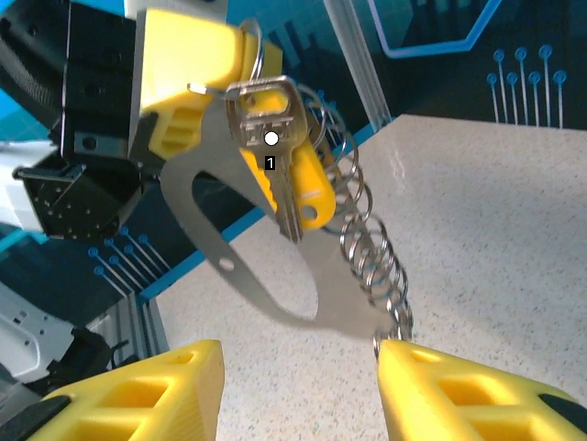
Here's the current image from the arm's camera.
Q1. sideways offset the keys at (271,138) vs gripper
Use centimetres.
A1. Around 1.0 centimeters to the left.

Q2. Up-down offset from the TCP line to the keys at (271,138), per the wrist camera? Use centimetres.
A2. About 4.3 centimeters up.

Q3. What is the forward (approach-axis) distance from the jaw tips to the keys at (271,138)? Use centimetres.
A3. That'd be 5.9 centimeters.

